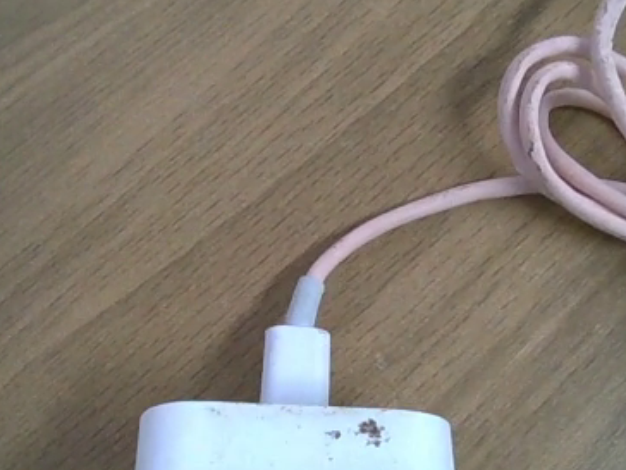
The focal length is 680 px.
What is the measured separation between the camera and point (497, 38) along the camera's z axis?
12.7 cm

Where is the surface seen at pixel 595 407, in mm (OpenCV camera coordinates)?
(46, 28, 110)

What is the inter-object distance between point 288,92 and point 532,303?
5.7 cm

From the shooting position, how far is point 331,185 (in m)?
0.120

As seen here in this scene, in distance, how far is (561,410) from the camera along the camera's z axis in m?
0.109

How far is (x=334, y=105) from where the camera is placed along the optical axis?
12.4 centimetres

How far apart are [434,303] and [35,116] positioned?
3.10 inches

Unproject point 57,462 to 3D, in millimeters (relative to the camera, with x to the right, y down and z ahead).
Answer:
(-42, 37, 107)

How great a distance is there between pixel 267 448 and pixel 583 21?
0.097 meters

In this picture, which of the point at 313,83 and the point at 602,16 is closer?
the point at 602,16

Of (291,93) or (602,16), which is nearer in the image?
(602,16)

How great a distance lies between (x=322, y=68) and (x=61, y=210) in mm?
53

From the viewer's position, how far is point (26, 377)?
11.0cm

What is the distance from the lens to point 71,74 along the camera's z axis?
0.125 m

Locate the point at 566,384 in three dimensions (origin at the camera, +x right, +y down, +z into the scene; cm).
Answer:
(4.2, 2.5, 11.0)

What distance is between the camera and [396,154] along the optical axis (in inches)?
4.77

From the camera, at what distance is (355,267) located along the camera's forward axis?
0.116 meters

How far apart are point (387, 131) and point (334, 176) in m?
0.013

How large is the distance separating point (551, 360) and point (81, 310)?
79mm

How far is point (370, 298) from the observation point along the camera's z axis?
0.374ft
